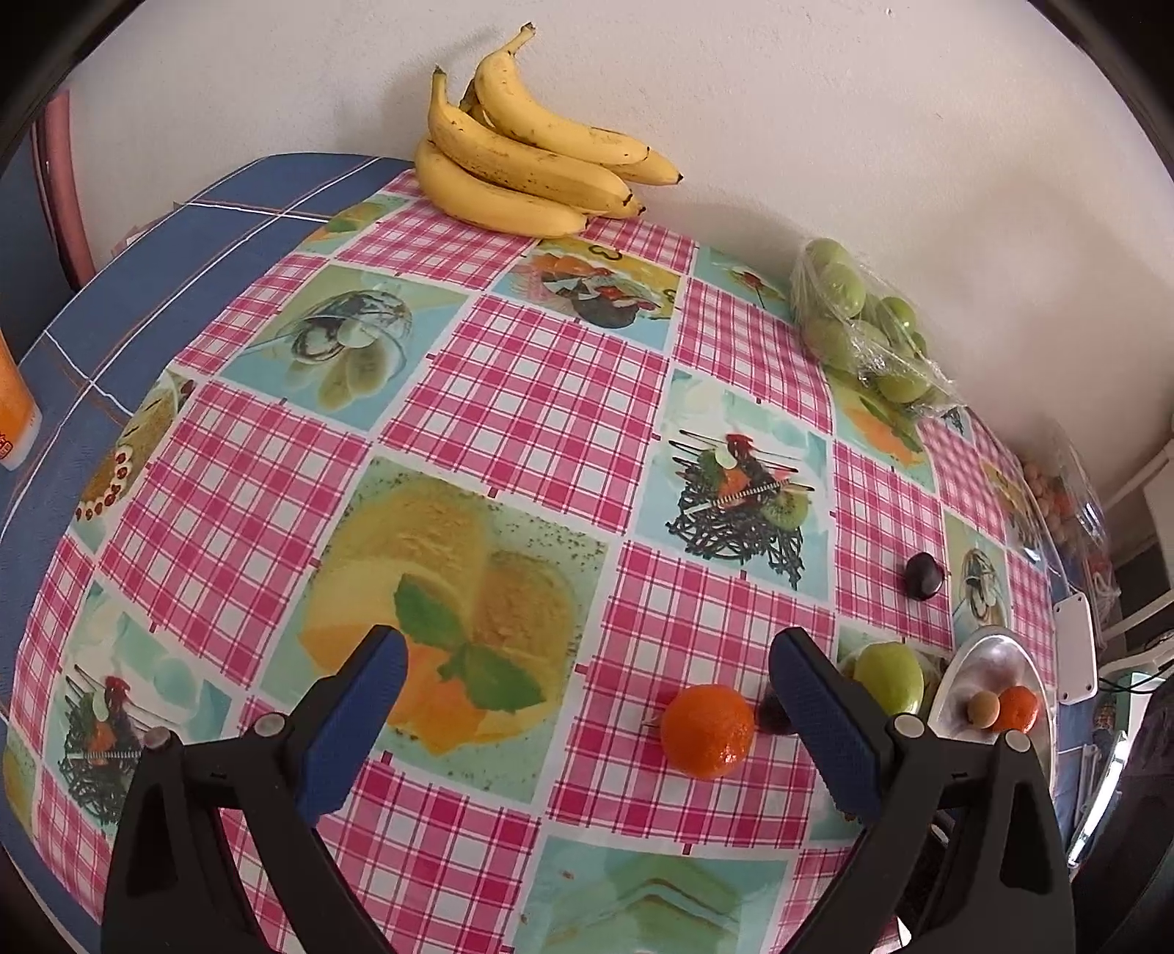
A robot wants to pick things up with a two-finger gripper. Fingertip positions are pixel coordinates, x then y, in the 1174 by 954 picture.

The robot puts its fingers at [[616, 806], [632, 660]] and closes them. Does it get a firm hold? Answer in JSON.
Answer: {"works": false, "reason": "misses"}

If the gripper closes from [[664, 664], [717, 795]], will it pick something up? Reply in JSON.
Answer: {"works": true}

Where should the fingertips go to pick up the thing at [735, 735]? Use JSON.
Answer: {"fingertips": [[691, 802], [693, 663]]}

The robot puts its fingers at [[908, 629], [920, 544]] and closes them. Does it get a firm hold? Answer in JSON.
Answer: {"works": true}

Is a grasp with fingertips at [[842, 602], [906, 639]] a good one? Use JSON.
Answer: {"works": false, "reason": "misses"}

